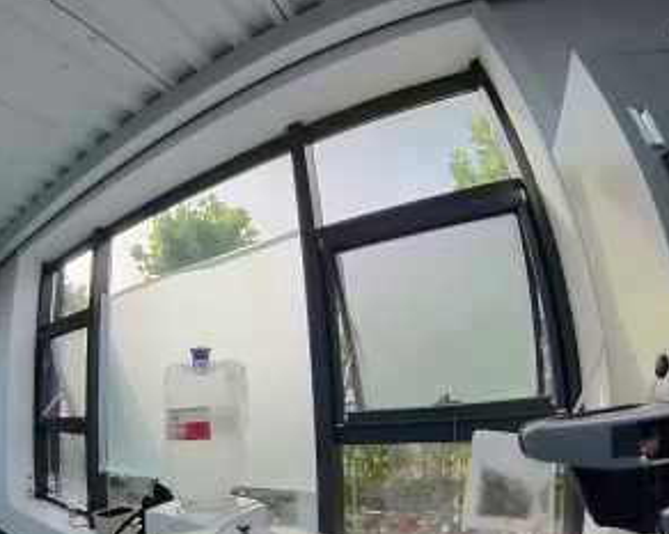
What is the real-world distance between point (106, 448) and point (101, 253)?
58.80 inches

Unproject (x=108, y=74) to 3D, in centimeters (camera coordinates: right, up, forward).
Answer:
(-113.0, 112.8, 159.9)

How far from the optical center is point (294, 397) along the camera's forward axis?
1498mm

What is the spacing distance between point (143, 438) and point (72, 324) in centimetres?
127.3

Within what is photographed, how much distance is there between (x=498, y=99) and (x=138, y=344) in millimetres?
2379

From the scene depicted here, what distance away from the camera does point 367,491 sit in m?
1.266

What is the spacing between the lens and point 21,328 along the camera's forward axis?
2234 mm

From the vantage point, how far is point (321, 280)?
1550 mm

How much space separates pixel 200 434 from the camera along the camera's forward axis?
87.7cm

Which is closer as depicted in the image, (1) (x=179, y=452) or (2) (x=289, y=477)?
(1) (x=179, y=452)

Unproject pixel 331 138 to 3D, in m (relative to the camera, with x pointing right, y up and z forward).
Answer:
(-0.003, 0.691, 1.915)

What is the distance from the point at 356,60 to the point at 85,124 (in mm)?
1620

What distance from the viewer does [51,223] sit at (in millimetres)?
2236

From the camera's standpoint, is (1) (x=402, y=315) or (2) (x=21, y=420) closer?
(1) (x=402, y=315)

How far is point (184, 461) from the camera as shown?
0.841 meters

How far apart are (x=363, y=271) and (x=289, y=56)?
1.089m

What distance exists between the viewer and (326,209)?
1771 millimetres

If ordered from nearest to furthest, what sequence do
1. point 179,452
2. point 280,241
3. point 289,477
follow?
point 179,452 < point 289,477 < point 280,241

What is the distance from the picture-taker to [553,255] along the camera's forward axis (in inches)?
50.56

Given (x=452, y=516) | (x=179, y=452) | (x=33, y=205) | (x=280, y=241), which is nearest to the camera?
(x=179, y=452)

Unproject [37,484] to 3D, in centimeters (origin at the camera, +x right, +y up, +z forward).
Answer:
(-248.1, -175.5, 182.6)

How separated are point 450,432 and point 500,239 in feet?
2.643
